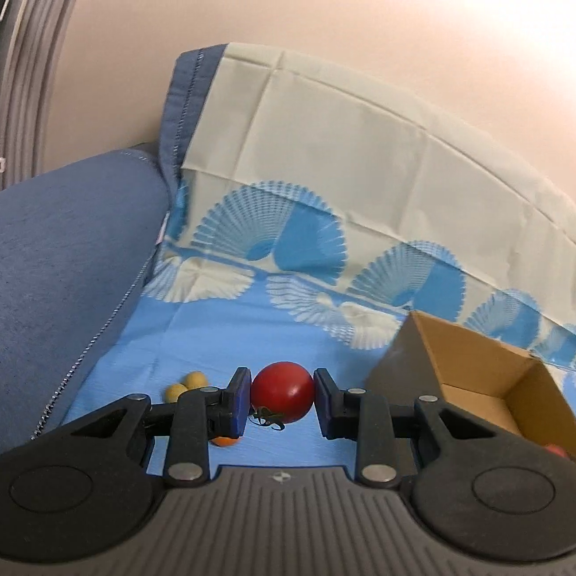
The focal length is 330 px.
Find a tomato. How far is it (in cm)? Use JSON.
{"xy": [284, 388], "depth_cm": 14.2}
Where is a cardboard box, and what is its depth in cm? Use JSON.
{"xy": [491, 379], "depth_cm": 45.7}
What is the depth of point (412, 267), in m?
0.613
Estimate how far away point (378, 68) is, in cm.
58.5
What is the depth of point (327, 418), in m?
0.106
